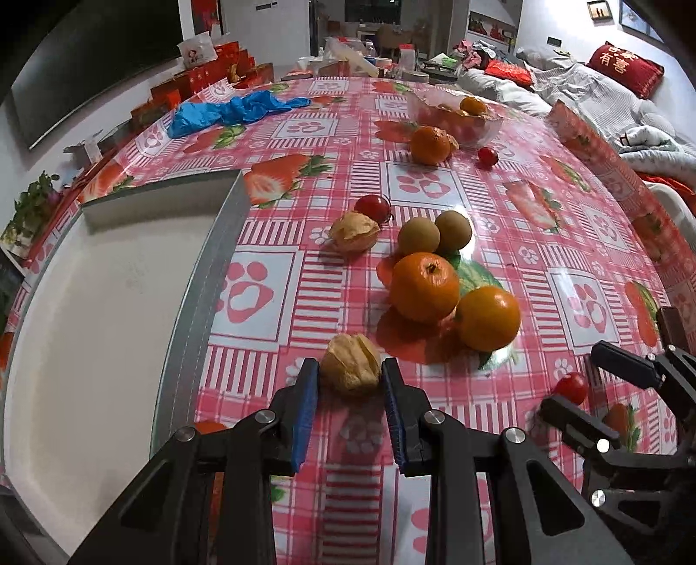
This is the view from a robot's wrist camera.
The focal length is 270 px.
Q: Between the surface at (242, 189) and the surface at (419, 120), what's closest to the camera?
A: surface at (242, 189)
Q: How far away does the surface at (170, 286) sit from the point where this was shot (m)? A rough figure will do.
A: 0.15
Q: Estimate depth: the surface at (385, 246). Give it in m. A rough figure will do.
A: 0.17
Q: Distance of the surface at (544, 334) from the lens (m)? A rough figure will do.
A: 0.14
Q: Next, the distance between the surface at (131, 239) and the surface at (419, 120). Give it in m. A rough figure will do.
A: 0.32
